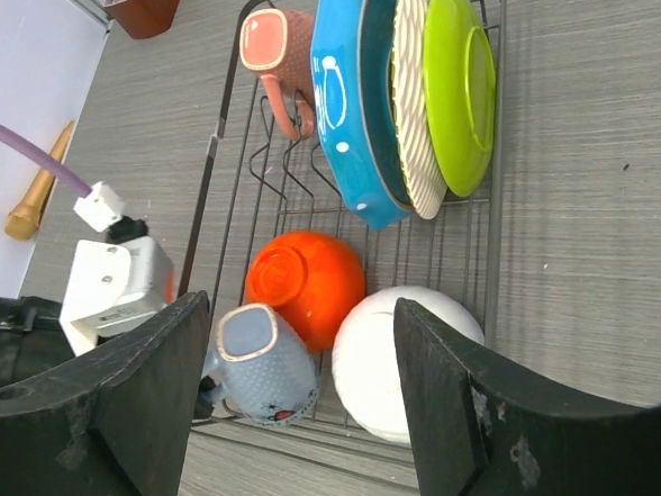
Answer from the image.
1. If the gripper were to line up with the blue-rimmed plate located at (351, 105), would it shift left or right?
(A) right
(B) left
A
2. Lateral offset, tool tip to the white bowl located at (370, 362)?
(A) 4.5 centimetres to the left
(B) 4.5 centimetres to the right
B
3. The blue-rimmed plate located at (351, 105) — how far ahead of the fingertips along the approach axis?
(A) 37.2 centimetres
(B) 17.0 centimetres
B
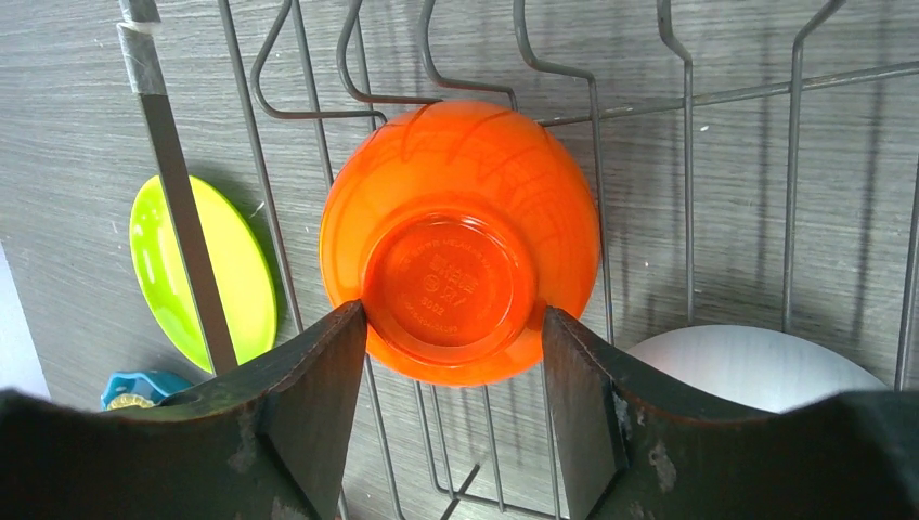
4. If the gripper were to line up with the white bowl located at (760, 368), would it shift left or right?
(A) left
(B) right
B
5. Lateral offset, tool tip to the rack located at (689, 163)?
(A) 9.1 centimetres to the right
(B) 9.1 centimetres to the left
A
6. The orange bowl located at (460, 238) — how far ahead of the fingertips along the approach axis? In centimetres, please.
0.9 centimetres
